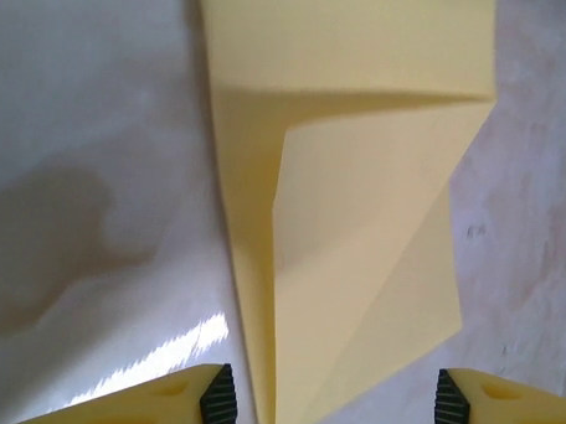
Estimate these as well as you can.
- Up/down to aim the gripper at the creased yellow paper sheet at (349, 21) (camera frame): up
- the creased yellow paper sheet offset from the gripper tips along pointing direction: 8.4 centimetres
- the creased yellow paper sheet side-to-side offset from the gripper axis: 0.4 centimetres right
